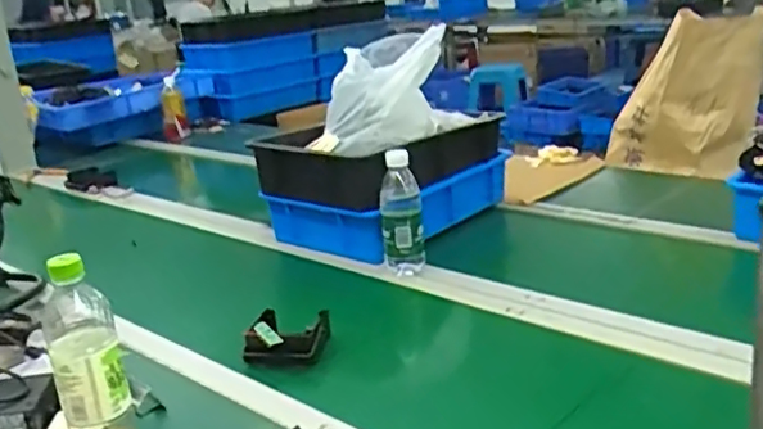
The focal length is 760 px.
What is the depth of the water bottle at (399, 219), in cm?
113.2
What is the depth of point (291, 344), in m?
0.933
